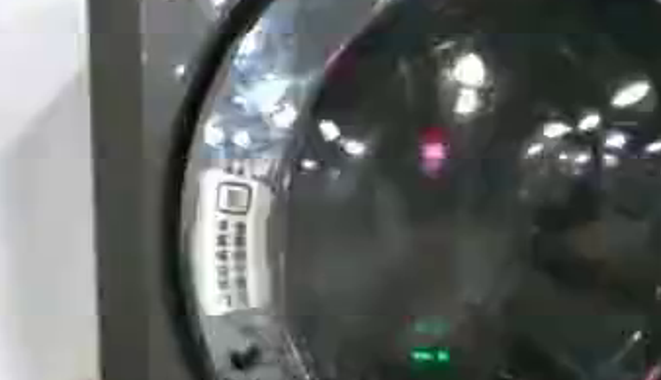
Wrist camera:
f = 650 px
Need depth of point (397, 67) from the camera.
~53.7 centimetres

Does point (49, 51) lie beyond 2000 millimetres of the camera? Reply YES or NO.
NO

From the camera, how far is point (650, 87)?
~56.0 centimetres

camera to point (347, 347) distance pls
~53.2 centimetres

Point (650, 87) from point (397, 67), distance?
~22.5 centimetres

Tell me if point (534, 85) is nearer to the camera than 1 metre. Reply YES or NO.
YES

